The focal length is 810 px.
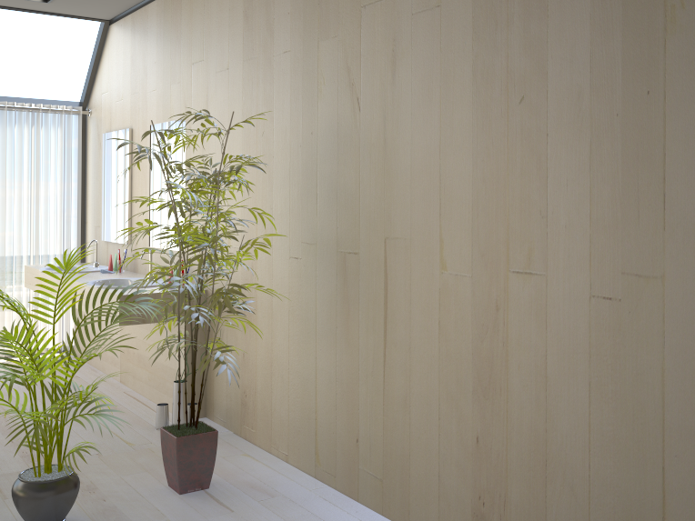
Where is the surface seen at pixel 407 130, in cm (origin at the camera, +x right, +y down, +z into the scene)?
(24, -53, 324)

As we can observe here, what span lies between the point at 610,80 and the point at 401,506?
1926 mm

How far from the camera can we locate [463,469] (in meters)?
3.04

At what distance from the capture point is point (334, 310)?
3753mm

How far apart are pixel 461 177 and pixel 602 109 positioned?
2.23ft

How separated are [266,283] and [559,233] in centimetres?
205

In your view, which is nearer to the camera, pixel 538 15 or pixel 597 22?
pixel 597 22

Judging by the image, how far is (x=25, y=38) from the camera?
15866 millimetres

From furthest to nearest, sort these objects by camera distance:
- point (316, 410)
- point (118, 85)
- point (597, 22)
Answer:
point (118, 85) > point (316, 410) > point (597, 22)

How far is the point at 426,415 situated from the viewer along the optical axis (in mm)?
3216

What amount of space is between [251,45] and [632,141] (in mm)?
2593

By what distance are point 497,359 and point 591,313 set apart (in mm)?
469

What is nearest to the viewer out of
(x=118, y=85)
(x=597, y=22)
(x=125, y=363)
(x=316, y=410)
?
(x=597, y=22)

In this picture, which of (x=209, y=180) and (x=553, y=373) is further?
(x=209, y=180)

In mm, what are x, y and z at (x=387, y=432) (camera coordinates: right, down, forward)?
(168, 716, 3442)

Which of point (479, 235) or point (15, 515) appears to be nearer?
point (479, 235)

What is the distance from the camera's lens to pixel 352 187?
3589mm

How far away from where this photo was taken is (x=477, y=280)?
2.93 meters

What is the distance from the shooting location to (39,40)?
15951 mm

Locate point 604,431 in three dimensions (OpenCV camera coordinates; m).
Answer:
(0.79, 0.52, 2.49)

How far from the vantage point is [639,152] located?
2.32 m

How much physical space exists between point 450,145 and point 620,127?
78 centimetres

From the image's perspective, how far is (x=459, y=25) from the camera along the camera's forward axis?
2.94 metres
